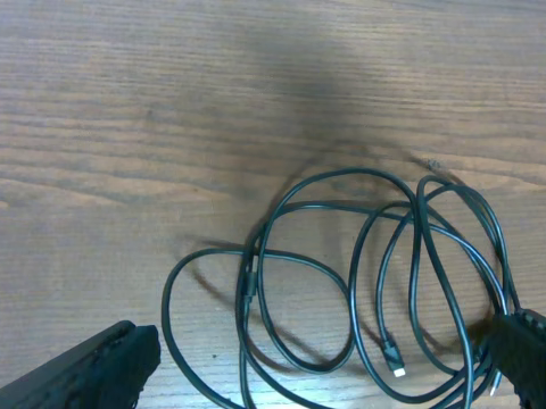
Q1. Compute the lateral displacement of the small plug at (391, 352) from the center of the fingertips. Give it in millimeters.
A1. Should be 53 millimeters to the right.

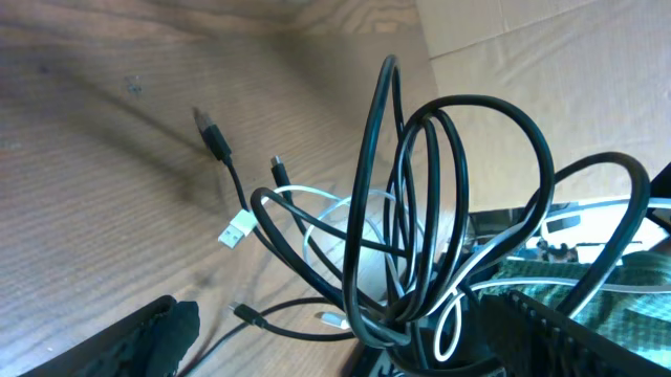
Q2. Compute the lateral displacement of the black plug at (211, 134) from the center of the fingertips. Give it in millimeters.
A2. Should be 103 millimeters to the left.

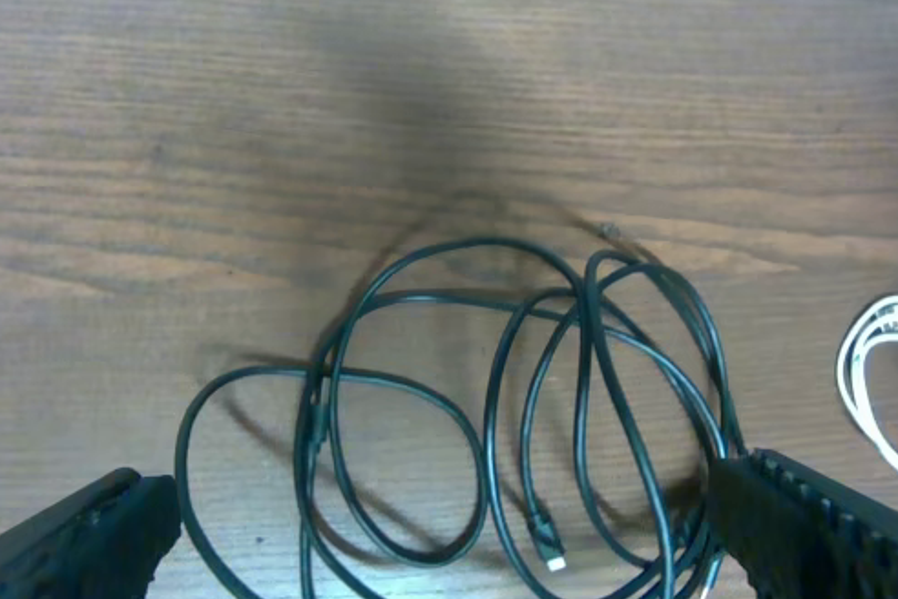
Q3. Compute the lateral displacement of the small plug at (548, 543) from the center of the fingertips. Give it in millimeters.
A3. Should be 51 millimeters to the right.

